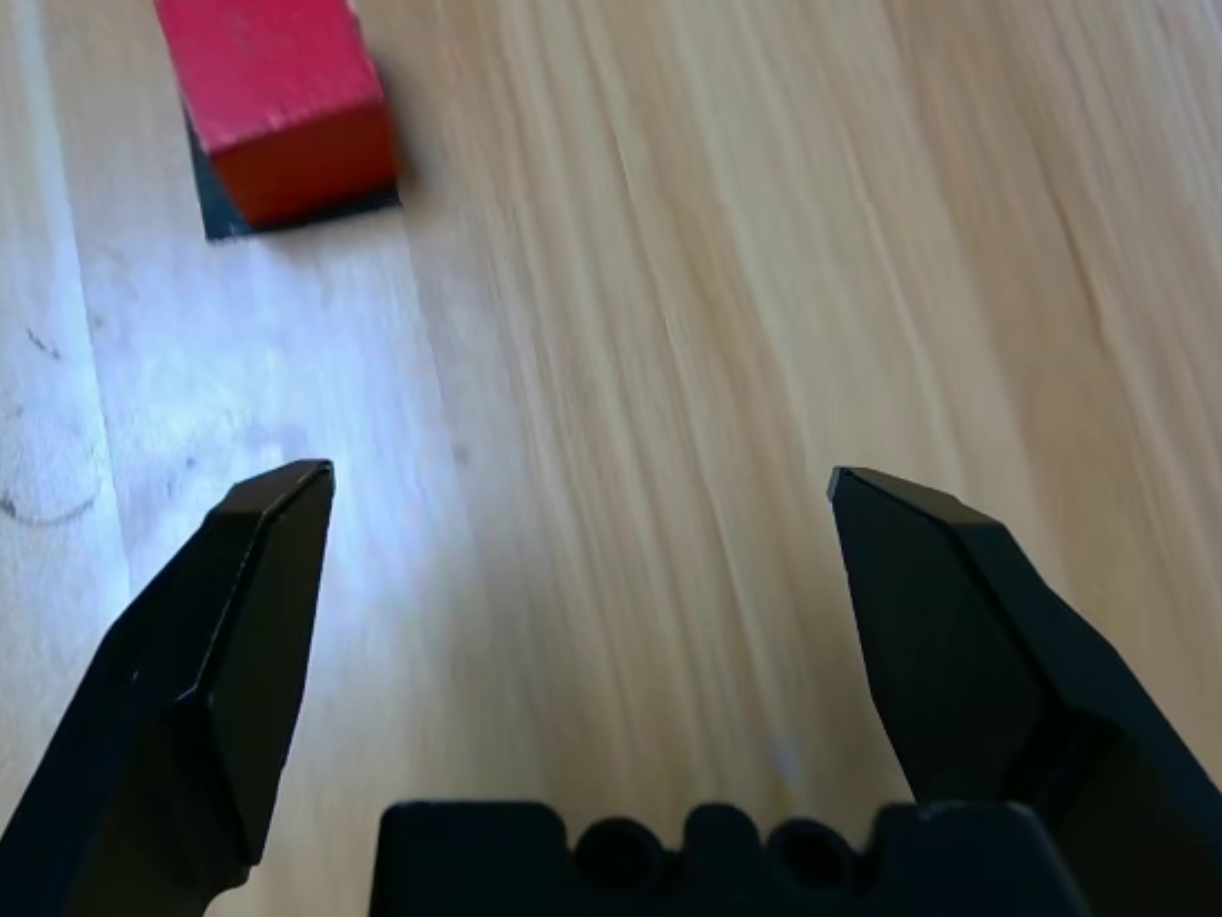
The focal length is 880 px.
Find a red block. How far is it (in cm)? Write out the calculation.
Pixel: (274, 74)
Endpoints: (190, 113), (368, 56)
Span in the image = sqrt((368 - 190)**2 + (113 - 56)**2) = 187 px
Physical span ~ 3.9 cm
Distance from the camera = focal length * physical span / span in the image = 880 * 3.9 / 187 = 18.4 cm
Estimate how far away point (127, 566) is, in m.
0.20
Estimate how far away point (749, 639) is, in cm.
20.5
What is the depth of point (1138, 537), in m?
0.21
